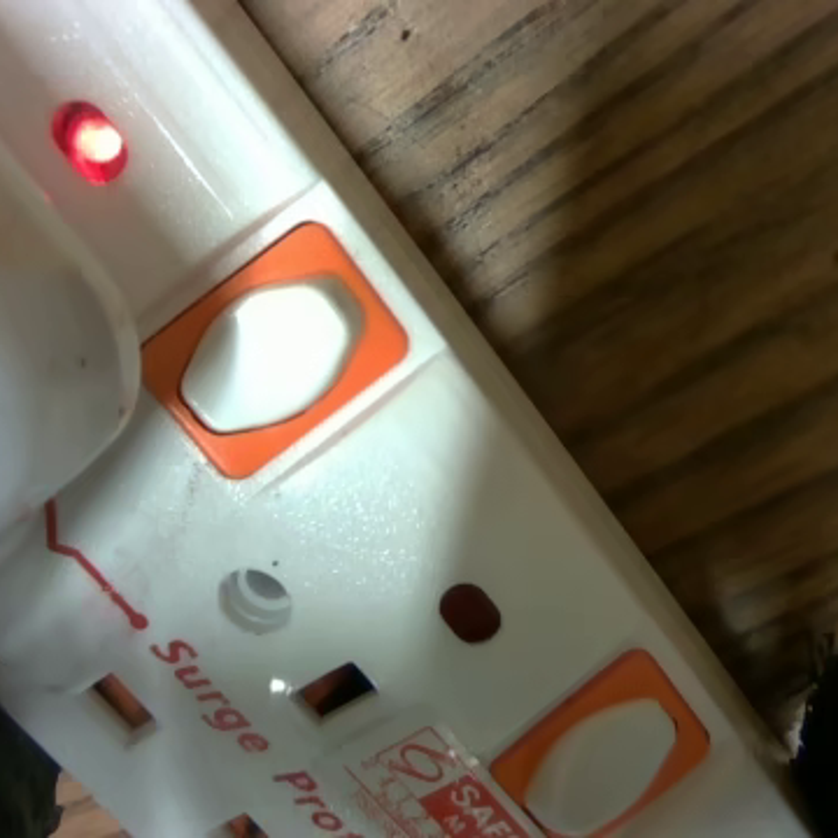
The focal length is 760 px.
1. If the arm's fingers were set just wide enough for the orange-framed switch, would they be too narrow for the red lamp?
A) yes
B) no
B
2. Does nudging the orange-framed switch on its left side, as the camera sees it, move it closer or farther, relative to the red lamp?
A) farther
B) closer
A
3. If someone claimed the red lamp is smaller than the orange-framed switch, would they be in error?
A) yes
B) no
B
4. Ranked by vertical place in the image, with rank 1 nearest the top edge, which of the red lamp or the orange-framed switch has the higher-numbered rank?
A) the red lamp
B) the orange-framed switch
B
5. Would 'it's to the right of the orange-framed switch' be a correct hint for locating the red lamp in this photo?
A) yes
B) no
B
